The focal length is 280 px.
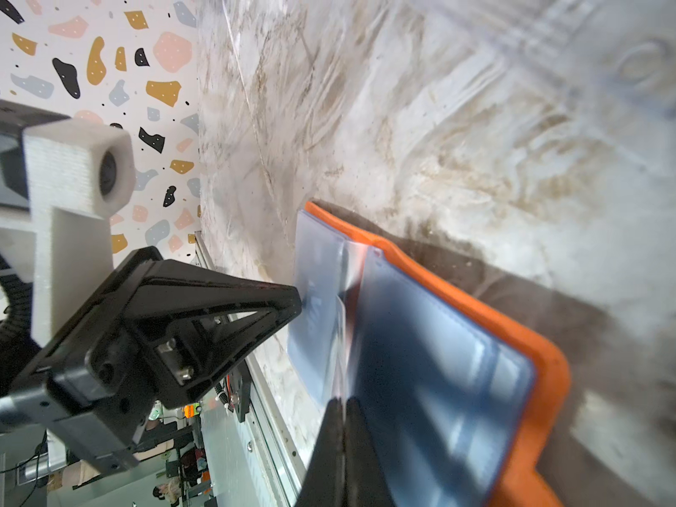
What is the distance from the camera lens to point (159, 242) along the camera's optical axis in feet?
1.989

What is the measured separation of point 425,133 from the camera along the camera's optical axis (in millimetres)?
99

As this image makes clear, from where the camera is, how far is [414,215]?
0.348 ft

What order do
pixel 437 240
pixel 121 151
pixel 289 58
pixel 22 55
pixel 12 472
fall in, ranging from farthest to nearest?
pixel 12 472, pixel 22 55, pixel 289 58, pixel 121 151, pixel 437 240

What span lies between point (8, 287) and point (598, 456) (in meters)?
0.219

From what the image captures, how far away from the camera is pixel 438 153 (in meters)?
0.095

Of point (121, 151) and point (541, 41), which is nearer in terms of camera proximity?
point (541, 41)

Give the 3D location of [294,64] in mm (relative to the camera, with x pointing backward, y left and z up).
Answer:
(-179, 27, 111)

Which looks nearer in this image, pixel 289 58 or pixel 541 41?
pixel 541 41

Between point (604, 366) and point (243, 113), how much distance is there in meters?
0.301

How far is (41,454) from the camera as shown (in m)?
0.647

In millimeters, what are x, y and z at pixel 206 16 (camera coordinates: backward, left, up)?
(-383, 176, 297)

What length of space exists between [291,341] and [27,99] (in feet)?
1.904

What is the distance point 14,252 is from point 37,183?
0.144 feet

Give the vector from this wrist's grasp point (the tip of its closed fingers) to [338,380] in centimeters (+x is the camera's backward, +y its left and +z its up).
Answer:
(-3.8, 0.1, -0.6)

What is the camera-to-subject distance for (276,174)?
21.7cm

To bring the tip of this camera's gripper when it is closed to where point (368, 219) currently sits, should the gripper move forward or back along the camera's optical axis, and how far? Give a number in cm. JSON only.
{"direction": "forward", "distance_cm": 3.4}

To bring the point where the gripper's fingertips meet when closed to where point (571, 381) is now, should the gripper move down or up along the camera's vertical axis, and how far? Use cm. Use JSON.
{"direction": "up", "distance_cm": 2.1}

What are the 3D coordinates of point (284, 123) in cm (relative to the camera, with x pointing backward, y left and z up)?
(-19.7, 3.7, 8.4)

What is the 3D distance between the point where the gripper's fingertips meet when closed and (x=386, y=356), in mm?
23

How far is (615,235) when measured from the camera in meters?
0.059

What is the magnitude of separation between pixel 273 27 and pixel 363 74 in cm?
12.2

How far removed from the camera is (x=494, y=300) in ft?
0.272

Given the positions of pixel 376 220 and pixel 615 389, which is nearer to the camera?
pixel 615 389

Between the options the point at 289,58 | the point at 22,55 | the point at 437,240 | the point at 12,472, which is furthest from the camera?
the point at 12,472

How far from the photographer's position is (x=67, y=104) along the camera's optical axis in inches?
18.34

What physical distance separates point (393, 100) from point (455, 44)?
0.029m
